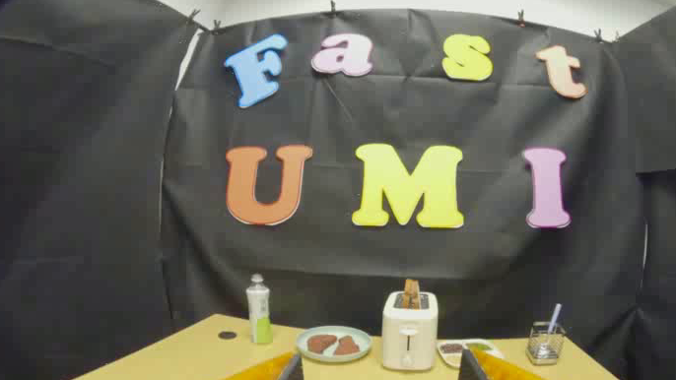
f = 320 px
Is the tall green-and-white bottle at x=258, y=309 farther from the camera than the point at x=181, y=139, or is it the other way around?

The point at x=181, y=139.

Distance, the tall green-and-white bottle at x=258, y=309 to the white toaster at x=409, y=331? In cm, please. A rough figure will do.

Around 40 cm.

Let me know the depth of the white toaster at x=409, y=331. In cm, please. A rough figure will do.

Around 61 cm.

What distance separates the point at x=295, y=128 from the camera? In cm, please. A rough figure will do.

Around 110 cm.

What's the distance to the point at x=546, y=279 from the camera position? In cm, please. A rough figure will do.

Around 81 cm.

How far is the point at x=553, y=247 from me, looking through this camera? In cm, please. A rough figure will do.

Around 83 cm.

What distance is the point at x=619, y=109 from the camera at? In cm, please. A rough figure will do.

Around 83 cm.

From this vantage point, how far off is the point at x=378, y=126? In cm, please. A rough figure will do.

Around 105 cm.

